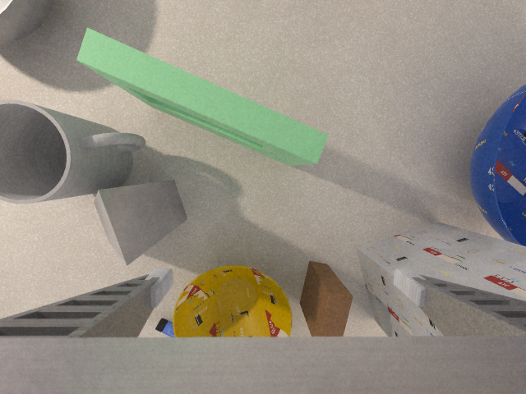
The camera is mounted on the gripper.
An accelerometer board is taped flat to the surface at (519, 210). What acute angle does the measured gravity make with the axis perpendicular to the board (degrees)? 37
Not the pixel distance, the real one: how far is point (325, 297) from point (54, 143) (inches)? 13.0
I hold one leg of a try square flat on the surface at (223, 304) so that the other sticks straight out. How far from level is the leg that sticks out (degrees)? 89
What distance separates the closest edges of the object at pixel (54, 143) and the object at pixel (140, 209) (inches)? 0.3
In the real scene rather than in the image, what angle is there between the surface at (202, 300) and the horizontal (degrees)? 49
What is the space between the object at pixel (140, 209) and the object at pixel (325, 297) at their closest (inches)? 6.4
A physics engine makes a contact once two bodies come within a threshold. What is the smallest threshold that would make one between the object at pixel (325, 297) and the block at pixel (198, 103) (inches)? 4.9
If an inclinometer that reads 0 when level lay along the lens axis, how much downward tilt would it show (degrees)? 83
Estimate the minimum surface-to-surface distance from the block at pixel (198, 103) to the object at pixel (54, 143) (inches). 1.3
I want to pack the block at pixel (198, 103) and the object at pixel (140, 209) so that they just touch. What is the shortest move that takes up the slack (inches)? 2.7
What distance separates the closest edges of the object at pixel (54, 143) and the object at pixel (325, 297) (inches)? 9.1
